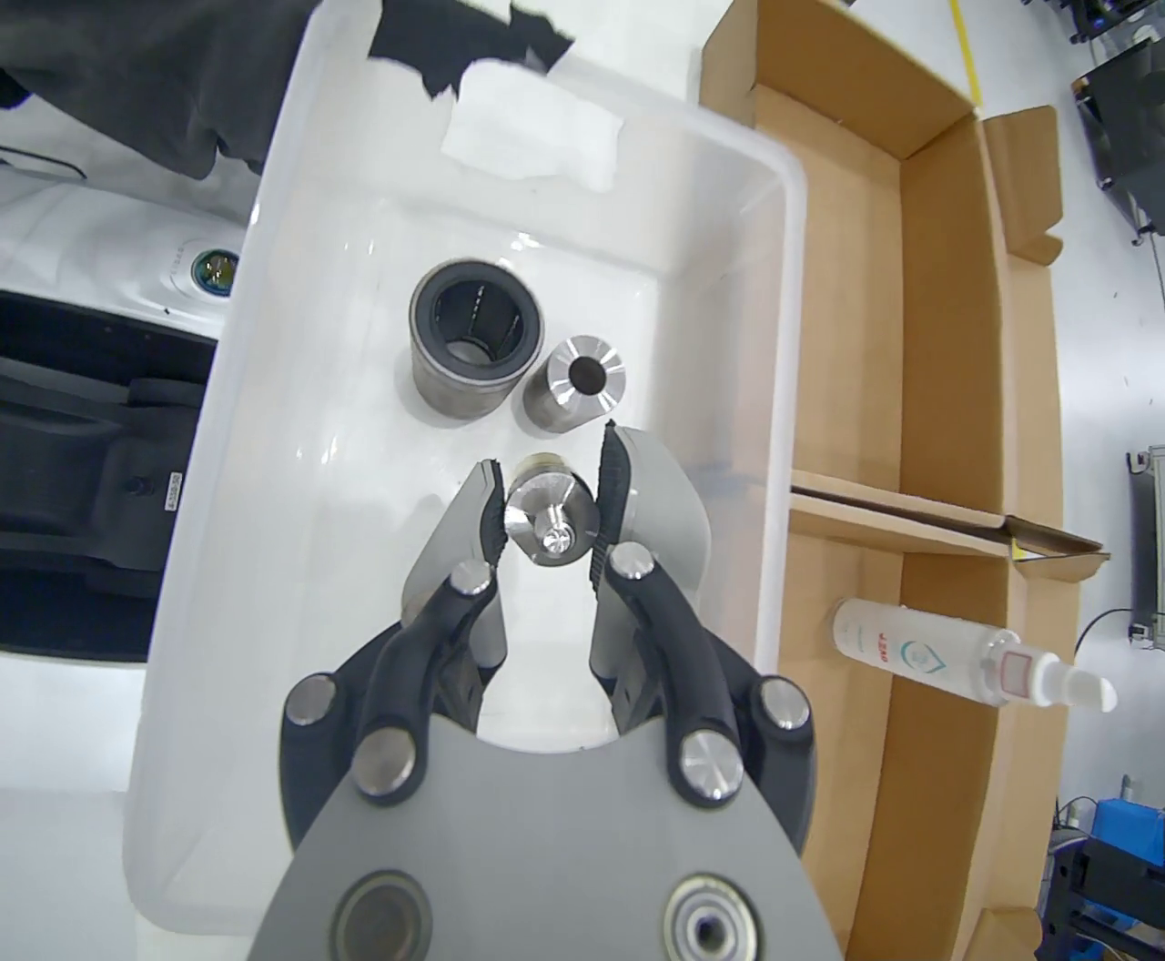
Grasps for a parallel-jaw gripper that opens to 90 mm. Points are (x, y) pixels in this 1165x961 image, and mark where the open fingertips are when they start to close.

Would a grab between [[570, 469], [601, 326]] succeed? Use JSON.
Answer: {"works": true}

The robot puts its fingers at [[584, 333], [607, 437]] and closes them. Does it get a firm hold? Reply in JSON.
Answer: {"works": true}

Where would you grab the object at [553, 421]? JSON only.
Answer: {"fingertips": [[566, 316], [575, 467]]}

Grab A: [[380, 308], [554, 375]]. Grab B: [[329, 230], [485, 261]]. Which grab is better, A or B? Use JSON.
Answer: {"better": "A", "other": "slips"}

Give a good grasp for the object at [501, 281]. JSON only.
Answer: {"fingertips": [[386, 315], [548, 372]]}

